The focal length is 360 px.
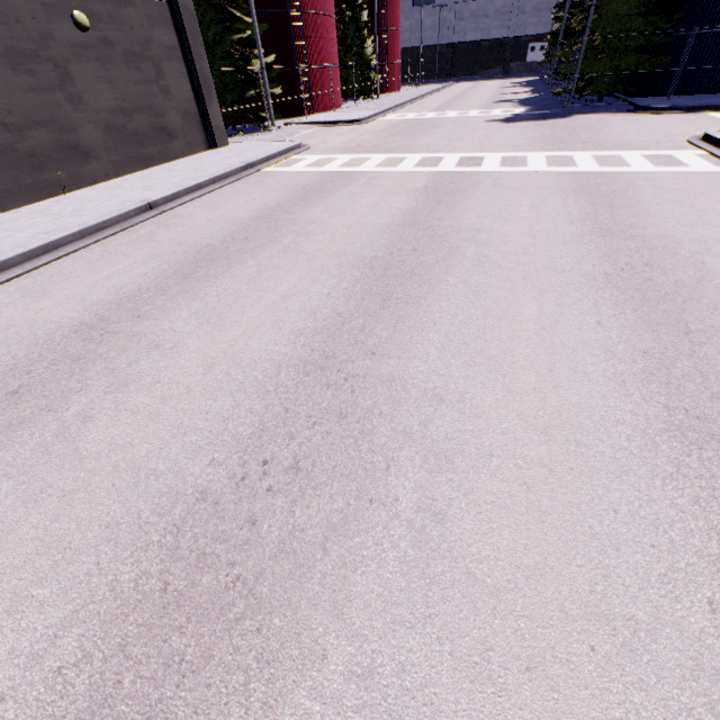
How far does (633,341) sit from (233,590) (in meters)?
4.84

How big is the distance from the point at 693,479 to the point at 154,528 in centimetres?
431

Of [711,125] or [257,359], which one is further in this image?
[711,125]

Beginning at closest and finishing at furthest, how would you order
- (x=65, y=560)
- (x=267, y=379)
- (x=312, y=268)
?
(x=65, y=560) → (x=267, y=379) → (x=312, y=268)

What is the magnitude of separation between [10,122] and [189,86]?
7.66 meters

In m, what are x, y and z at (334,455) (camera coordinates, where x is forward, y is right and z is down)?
(3.29, -0.23, 0.87)

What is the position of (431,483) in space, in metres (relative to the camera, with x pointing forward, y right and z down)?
(3.00, 0.60, 1.03)

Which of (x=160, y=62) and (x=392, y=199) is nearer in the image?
(x=392, y=199)

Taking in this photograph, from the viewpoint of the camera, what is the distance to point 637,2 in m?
19.5

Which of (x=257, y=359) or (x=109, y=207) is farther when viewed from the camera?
(x=109, y=207)

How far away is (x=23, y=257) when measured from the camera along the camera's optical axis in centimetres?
741

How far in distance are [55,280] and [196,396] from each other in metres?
5.18

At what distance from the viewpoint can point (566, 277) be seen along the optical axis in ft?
18.4

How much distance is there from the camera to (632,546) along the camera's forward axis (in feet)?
8.27

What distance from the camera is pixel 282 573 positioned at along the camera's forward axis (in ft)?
8.32

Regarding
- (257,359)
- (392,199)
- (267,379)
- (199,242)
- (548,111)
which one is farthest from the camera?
(548,111)

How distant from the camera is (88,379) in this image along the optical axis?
439 centimetres

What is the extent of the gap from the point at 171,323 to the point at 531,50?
86.6m

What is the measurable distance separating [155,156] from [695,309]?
17.3 meters

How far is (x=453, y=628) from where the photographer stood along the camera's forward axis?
87.6 inches

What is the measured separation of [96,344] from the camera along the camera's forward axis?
499cm

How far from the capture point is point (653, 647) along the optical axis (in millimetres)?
2092

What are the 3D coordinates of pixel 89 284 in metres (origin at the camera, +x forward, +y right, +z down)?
(6.59, -4.95, -1.39)
